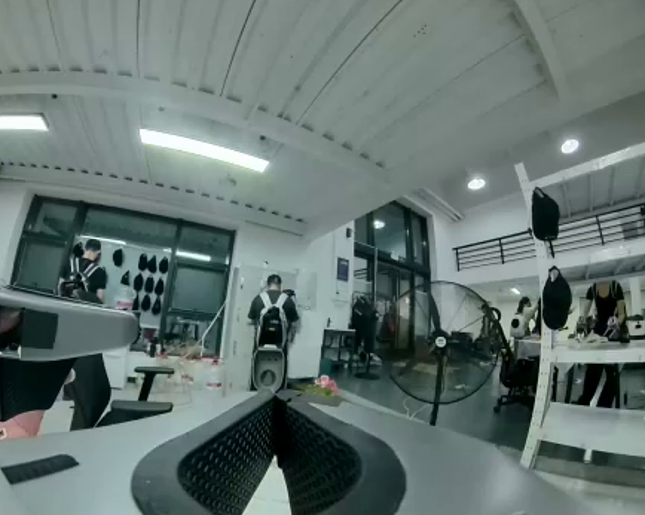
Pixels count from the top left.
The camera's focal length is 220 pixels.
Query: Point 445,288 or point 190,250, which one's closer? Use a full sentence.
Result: Checking point 190,250 against point 445,288, the one with less depth is point 445,288.
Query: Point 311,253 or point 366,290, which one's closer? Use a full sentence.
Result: Checking point 366,290 against point 311,253, the one with less depth is point 311,253.
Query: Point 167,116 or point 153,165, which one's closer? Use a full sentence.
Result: Checking point 153,165 against point 167,116, the one with less depth is point 167,116.
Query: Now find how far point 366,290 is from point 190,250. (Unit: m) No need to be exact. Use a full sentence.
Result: The direct distance between point 190,250 and point 366,290 works out to 3.7 m.
